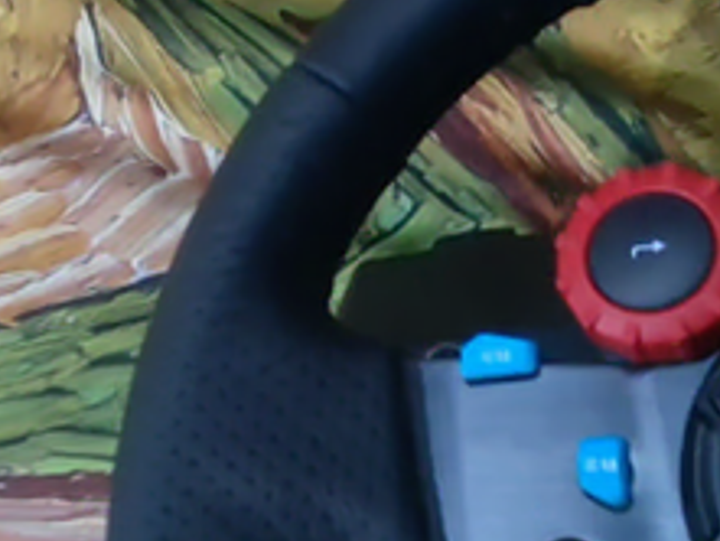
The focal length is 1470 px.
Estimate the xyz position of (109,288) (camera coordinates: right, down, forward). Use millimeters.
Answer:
(-78, 6, 455)

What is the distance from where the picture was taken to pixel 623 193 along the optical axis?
0.859 ft

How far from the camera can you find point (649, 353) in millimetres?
253

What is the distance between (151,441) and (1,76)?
0.195 m

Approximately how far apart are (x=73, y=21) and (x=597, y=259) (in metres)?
0.213

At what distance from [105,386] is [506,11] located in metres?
0.234

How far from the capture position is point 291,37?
1.319ft

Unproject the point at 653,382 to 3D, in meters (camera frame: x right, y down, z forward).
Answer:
(0.051, 0.020, 0.256)

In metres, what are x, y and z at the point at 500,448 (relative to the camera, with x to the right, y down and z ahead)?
(0.025, 0.031, 0.260)

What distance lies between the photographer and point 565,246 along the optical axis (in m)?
0.263

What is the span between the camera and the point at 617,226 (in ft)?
0.845

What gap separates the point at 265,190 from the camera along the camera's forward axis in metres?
0.279

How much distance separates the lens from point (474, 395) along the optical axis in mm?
264

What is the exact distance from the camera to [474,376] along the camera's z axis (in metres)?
0.262

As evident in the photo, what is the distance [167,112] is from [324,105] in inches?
5.84

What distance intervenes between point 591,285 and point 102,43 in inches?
8.17

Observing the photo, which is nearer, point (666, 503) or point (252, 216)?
point (666, 503)

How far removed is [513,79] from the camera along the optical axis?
39.3 cm

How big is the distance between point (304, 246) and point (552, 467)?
6.3 cm
